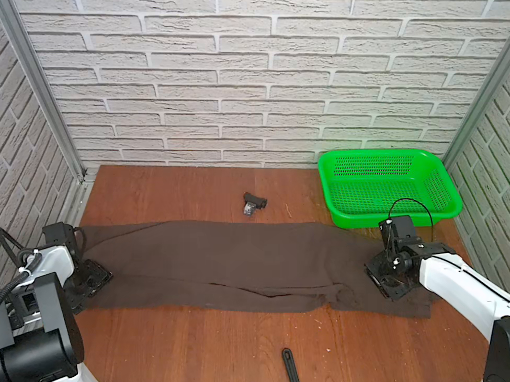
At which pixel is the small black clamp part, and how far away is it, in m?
(251, 203), 1.138 m
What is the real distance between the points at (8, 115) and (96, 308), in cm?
50.6
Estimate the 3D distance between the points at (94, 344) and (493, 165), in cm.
112.9
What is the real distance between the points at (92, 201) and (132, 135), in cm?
23.8
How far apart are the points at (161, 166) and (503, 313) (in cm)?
102.8
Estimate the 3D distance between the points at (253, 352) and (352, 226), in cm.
46.6
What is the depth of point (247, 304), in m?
0.94
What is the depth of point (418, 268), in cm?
65.0
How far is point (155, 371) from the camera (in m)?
0.85
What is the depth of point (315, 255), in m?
1.03
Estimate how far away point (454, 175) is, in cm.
124.0
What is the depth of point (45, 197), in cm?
107.8
